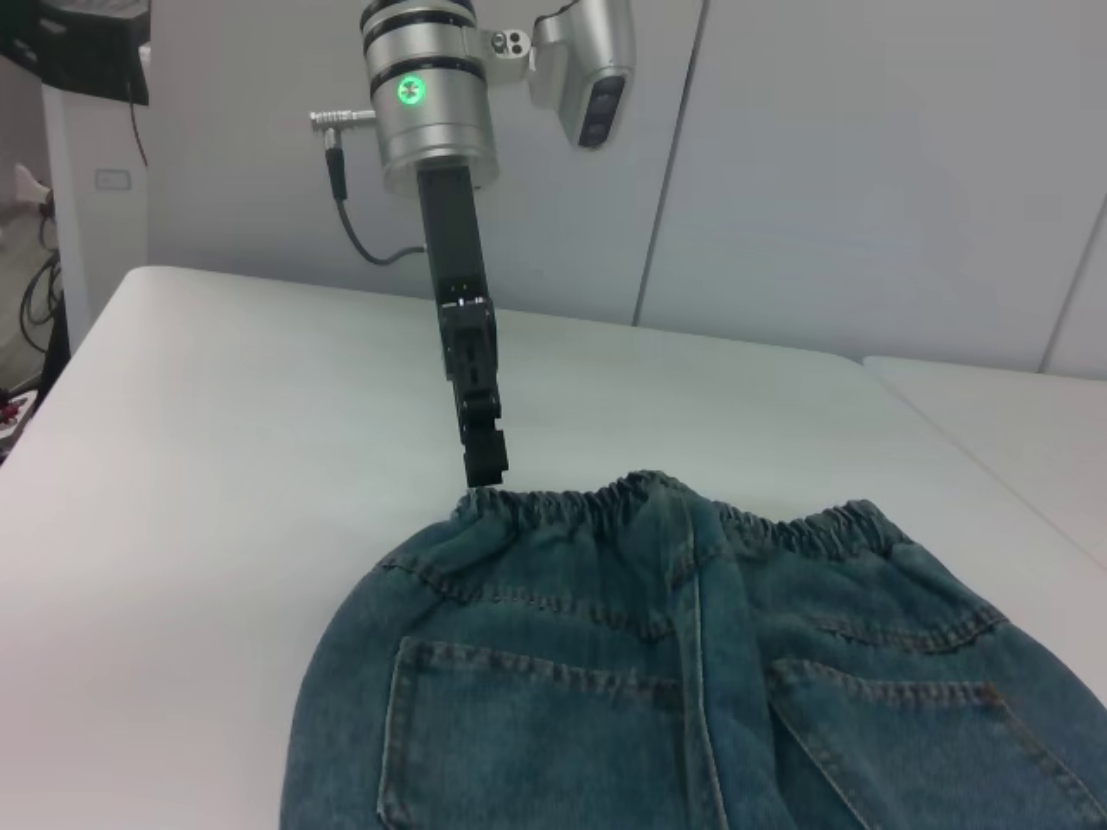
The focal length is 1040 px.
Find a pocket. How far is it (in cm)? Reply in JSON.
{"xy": [502, 739], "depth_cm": 36.4}
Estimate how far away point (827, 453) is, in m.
0.693
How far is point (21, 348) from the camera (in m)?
1.590
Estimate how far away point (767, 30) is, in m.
0.796
